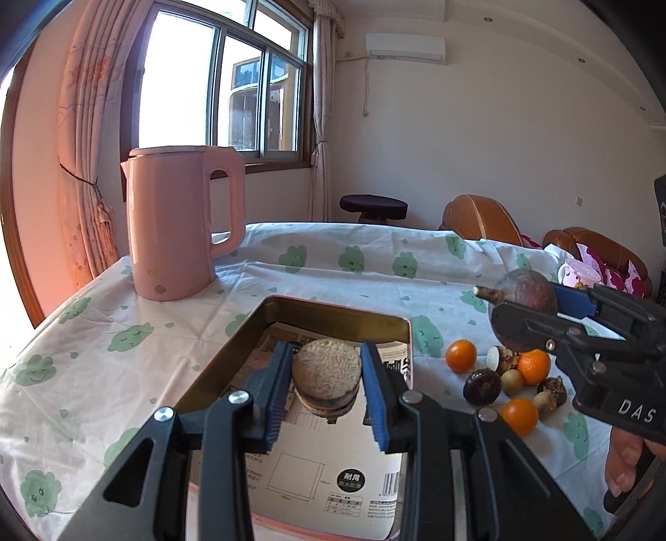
| farther target (point (333, 133), point (221, 142)) | point (333, 133) |
| depth reading for point (339, 172) (feet) | 8 |
| depth at point (245, 140) (feet) | 5 |
| nearest pick (point (322, 402), point (211, 419)) | point (211, 419) |
| Distance (point (339, 172), point (128, 319)) (feet) | 8 |
